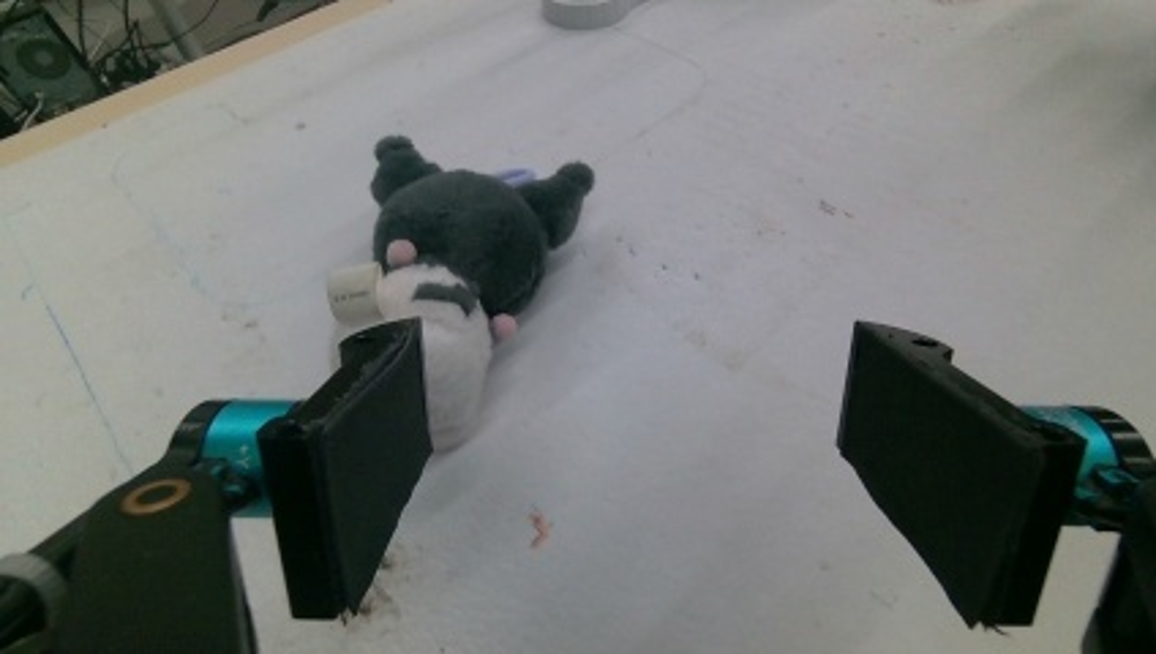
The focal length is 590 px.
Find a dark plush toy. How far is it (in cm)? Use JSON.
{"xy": [483, 224], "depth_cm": 20.2}
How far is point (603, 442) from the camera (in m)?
0.203
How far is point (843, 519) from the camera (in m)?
0.183
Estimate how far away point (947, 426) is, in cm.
7.7
